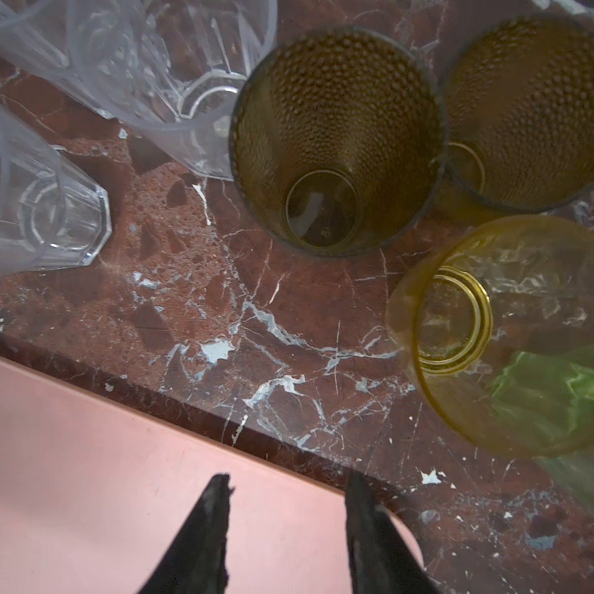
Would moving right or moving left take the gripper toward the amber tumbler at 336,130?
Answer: right
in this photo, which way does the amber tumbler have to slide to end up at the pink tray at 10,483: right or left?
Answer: left
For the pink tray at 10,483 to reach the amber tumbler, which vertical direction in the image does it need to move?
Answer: up
